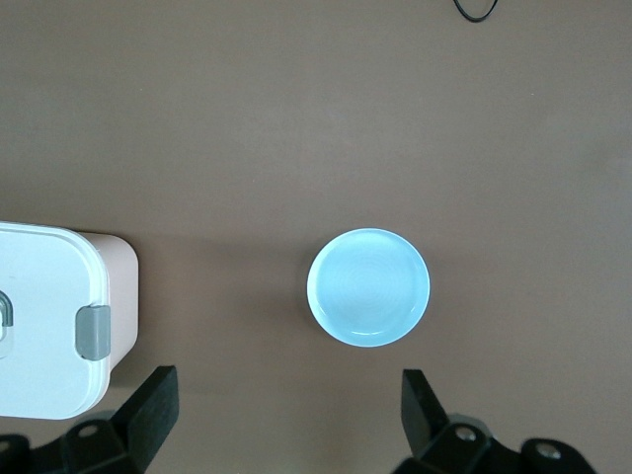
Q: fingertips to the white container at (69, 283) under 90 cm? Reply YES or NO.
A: YES
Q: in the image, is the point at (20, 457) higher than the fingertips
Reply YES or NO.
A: NO
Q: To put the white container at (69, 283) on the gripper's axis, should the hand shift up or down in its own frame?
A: down
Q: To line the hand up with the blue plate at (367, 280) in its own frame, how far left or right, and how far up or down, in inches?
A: 3.6 in to the right; 2.1 in down
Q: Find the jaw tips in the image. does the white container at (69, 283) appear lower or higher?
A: higher
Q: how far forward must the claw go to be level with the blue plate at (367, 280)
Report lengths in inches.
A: around 16.5 in
